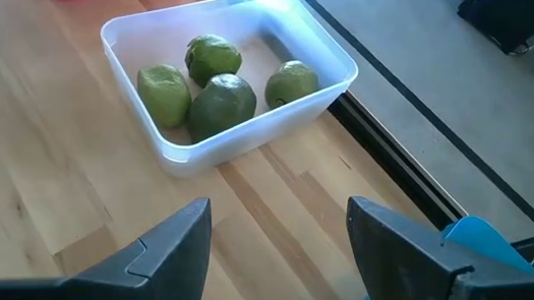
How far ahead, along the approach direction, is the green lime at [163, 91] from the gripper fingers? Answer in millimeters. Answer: 164 mm
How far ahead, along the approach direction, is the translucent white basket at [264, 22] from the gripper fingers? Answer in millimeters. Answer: 276 mm
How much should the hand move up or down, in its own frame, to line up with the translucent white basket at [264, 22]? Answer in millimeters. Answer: up: 63 mm
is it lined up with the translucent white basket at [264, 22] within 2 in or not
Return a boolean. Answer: false
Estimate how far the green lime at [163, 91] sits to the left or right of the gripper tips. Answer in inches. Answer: left: 3.2 in
